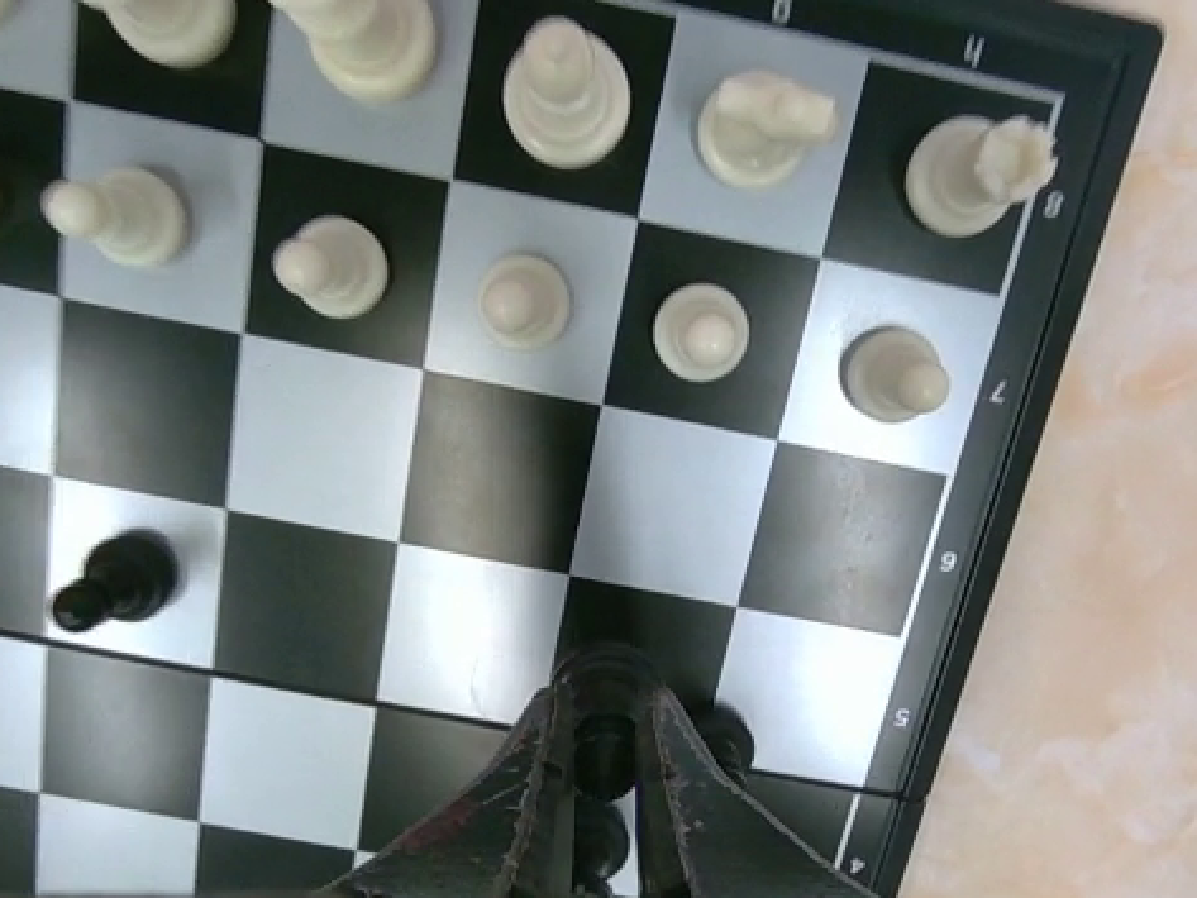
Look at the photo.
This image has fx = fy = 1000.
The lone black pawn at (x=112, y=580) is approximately 0.6 inches in width.
